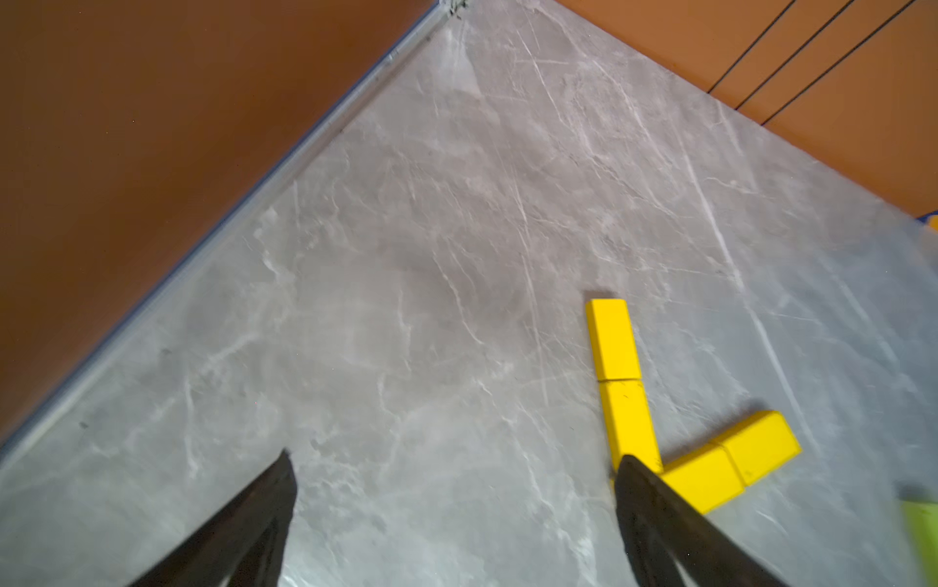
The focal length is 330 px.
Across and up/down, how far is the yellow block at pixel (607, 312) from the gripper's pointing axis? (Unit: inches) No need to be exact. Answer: 5 in to the right, then 2 in down
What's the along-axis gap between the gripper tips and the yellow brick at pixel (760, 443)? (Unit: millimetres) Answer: 112 mm
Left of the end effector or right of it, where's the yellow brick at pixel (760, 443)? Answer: Right
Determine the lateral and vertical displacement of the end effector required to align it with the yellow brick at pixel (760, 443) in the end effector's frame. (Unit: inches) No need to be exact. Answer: 9 in to the right, then 5 in down
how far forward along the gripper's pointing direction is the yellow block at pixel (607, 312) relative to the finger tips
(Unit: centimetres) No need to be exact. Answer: 17 cm
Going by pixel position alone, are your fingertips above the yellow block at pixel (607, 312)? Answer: No
